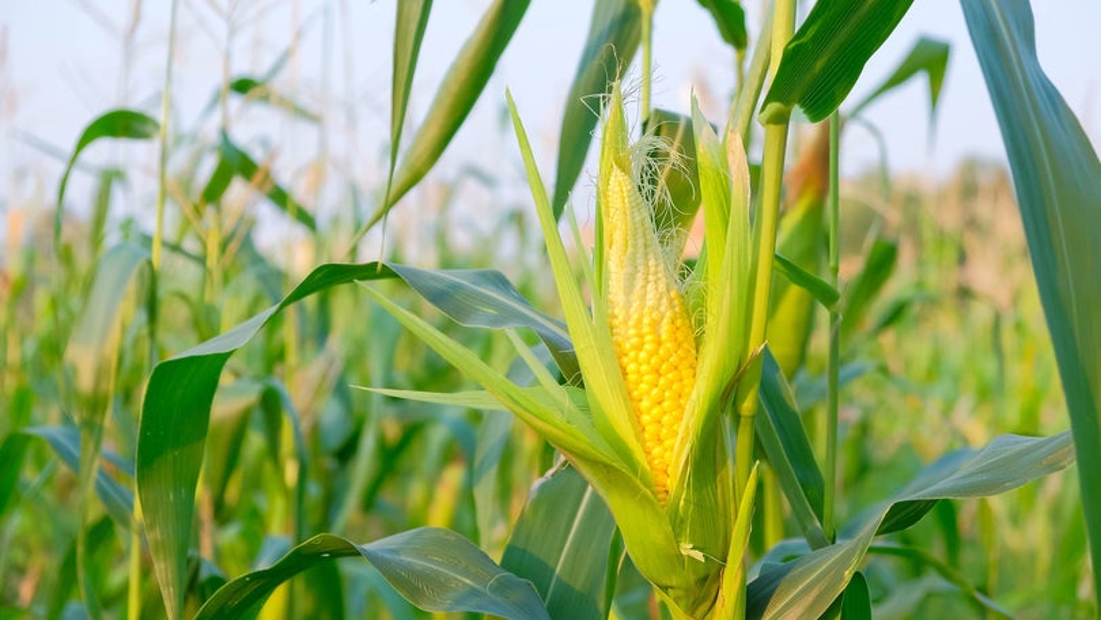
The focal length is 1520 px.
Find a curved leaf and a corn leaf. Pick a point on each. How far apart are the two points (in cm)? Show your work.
Curved leaf: at (490, 306), depth ≈ 73.4 cm
Corn leaf: at (790, 452), depth ≈ 74.3 cm
Offset across the image ≈ 16.2 cm
Depth offset = 74.3 − 73.4 = 0.9 cm
Straight-line distance = √(offset across the image² + depth offset²) = √(16.2² + 0.9²) = 16.2 cm
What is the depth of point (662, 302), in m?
0.625
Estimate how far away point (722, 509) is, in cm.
63.3
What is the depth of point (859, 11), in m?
0.608
